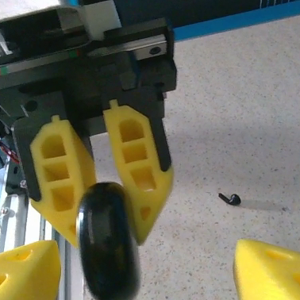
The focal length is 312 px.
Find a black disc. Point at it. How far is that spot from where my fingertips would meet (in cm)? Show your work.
Where the fingertips would meet: pixel (146, 255), depth ≈ 9.3 cm
Black disc: pixel (108, 244), depth ≈ 10.9 cm
Forward = object depth - fingertip depth = 10.9 - 9.3 = 1.6 cm
Right of the fingertips ≈ -1.3 cm
Down from the fingertips ≈ 0.2 cm
Distance = √(forward² + right² + down²) = √(1.6² + (-1.3)² + 0.2²) = 2.1 cm
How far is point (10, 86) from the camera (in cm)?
14.5
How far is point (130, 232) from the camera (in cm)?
11.7
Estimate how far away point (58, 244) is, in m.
0.44
